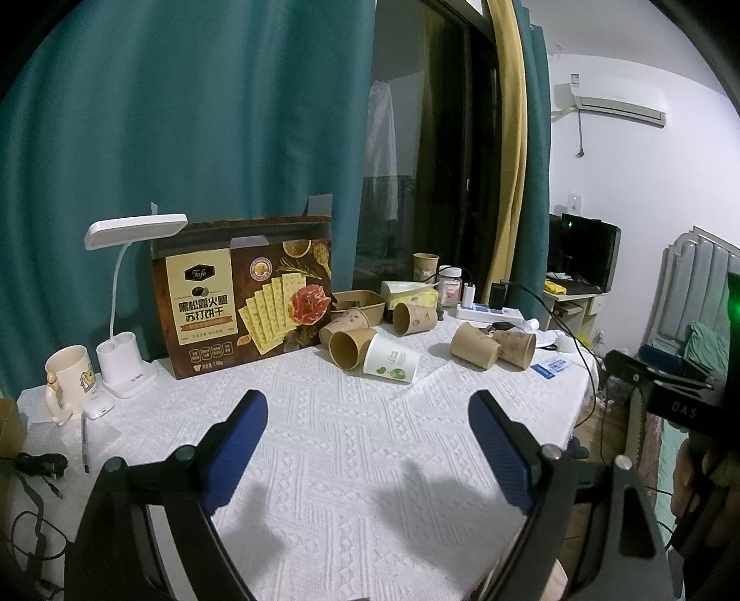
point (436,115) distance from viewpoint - 44.9 in.
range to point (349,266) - 27.4 in.
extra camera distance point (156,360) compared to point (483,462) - 5.9 in.
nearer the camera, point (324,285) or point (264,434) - Point (264,434).
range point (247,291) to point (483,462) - 17.3 in.
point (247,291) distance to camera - 17.8 in.
